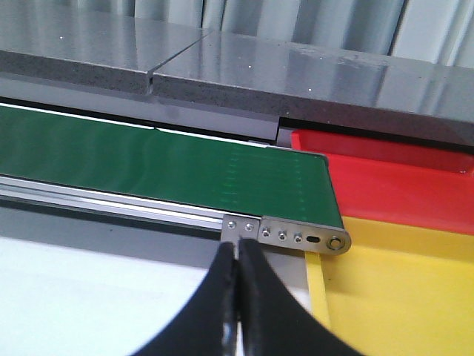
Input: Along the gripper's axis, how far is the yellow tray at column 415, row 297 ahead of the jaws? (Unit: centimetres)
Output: ~18.9 cm
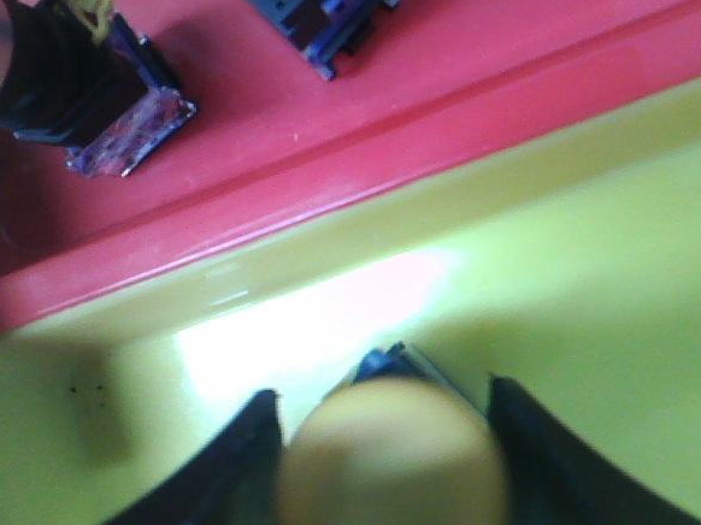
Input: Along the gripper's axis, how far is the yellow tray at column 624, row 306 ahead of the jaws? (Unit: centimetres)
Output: ~4.9 cm
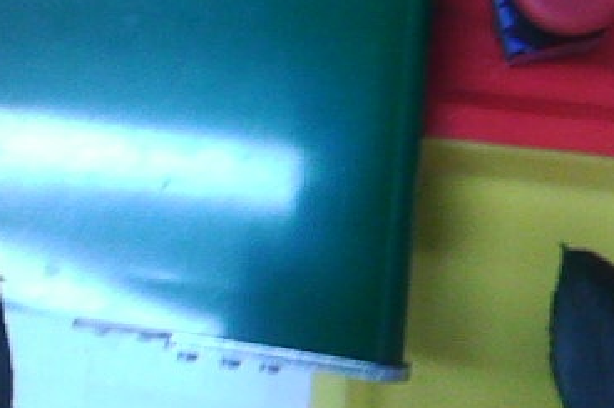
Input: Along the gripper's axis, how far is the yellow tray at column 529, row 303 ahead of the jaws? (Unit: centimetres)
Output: ~18.6 cm
